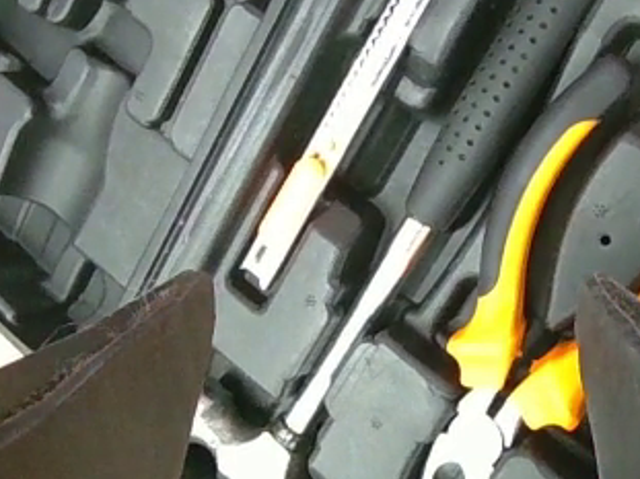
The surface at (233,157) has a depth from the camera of 24.0 cm.
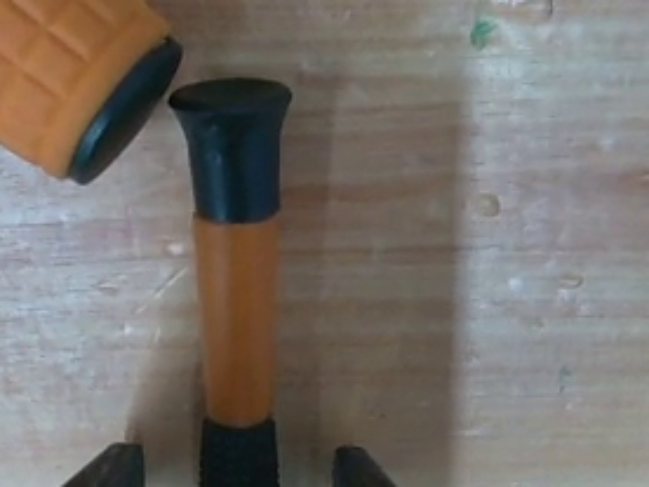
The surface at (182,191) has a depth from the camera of 13.4 cm.
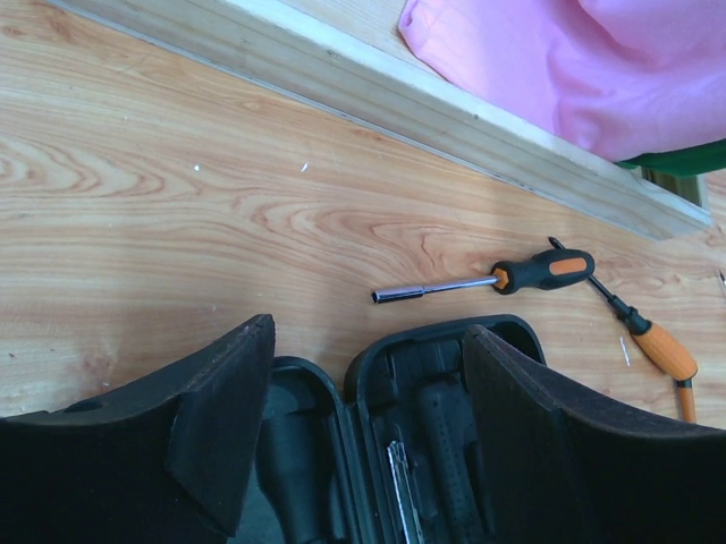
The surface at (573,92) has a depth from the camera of 38.7 cm.
